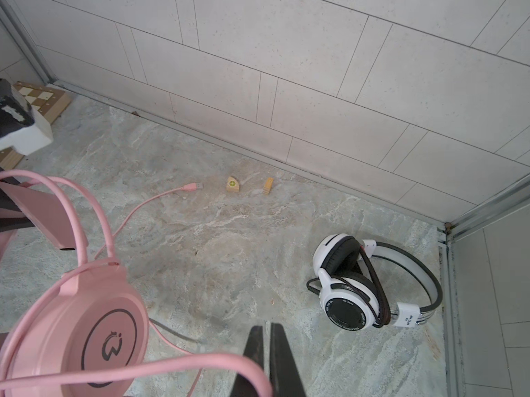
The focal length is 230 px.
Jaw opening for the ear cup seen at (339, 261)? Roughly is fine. about 8 cm
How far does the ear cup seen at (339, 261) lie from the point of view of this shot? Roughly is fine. about 40 cm
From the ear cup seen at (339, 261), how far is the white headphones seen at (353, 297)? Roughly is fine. about 6 cm
